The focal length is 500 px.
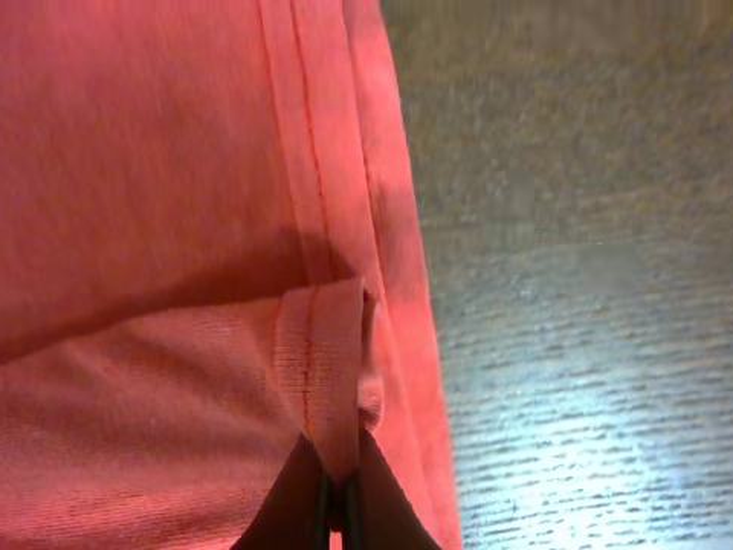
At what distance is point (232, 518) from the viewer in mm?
111

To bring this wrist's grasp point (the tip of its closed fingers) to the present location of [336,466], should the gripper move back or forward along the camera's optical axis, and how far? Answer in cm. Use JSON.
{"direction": "back", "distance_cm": 1.9}

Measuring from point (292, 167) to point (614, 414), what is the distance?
89mm

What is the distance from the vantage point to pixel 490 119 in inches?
3.97

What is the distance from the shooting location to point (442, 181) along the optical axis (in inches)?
4.01

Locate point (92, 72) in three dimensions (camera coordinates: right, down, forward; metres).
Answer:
(-0.057, -0.042, 0.099)

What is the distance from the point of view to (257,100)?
10.0 cm

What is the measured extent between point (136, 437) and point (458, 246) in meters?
0.084

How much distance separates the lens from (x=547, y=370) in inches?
4.32

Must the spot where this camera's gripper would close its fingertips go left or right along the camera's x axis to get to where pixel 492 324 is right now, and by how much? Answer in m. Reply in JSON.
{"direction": "right", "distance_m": 0.033}

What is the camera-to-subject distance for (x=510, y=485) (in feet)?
0.372

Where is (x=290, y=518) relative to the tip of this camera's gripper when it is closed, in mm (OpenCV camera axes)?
(-3, -5, -34)

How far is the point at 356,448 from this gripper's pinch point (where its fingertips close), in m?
0.017

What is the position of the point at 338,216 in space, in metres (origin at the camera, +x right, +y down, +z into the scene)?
(-0.006, -0.012, 0.103)

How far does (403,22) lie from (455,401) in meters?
0.079

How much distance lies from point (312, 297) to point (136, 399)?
0.156ft

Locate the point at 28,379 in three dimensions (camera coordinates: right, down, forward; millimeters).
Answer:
(-79, 24, 110)

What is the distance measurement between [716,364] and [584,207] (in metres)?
0.047

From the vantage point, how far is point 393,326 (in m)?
0.105

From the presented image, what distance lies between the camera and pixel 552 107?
0.101m

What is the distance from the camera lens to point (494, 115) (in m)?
0.101

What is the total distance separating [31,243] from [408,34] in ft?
0.306
